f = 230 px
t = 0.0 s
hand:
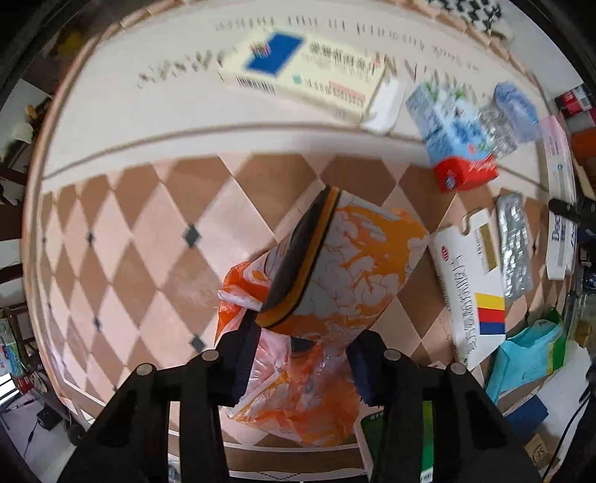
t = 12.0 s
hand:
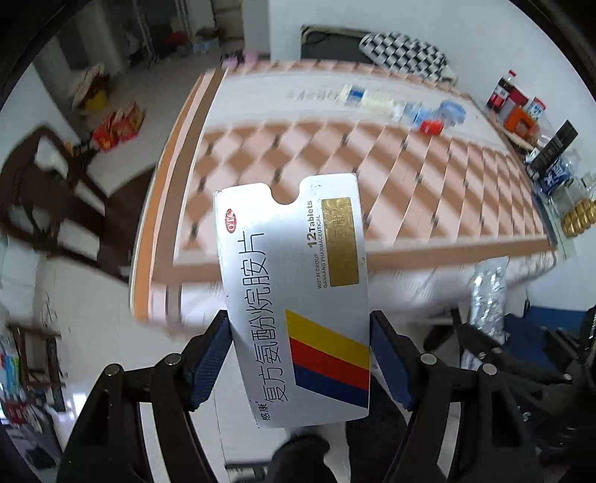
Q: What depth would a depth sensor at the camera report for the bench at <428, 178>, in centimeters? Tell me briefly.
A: Looks like 36.7 centimeters.
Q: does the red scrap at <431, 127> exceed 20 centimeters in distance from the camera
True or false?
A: True.
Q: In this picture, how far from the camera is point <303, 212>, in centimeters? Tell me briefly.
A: Looks like 9.1 centimeters.
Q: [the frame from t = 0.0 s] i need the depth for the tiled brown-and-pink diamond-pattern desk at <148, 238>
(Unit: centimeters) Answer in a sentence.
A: It's about 14.2 centimeters away.
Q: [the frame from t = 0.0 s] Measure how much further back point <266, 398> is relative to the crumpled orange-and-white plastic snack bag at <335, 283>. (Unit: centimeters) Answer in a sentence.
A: Depth difference is 2.6 centimeters.
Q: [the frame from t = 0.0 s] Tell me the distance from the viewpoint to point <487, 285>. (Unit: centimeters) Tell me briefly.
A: About 14.2 centimeters.
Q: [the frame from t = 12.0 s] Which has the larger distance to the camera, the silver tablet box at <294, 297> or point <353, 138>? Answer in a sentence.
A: I think point <353, 138>.
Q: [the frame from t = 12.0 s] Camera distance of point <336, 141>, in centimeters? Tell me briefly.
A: Roughly 38.8 centimeters.
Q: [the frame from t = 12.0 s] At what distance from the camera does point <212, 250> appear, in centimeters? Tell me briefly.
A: Roughly 30.7 centimeters from the viewpoint.
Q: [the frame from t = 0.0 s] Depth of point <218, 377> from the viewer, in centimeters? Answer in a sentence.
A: It's about 7.0 centimeters away.
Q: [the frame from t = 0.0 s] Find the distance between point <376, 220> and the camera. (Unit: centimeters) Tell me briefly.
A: 7.0 centimeters, roughly.
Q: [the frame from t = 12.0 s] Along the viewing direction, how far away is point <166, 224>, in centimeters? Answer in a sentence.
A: I'd estimate 31.9 centimeters.
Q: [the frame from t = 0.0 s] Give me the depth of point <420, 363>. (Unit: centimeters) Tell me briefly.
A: 14.7 centimeters.
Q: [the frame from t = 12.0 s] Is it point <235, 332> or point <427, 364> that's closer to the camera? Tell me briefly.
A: Going with point <427, 364>.
